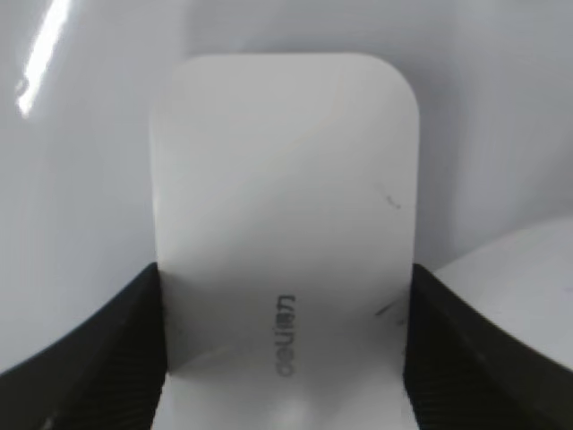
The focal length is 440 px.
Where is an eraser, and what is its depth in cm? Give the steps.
Pixel: (285, 206)
Edge pixels: (156, 241), (414, 241)
Span in pixels = 414 - 156 = 258 px
Physical span ≈ 6.1 cm
Distance from the camera = focal length · physical span / span in pixels = 440 · 6.1 / 258 = 10.4 cm
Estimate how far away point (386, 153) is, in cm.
9.9
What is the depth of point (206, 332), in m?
0.109
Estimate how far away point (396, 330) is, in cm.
10.8
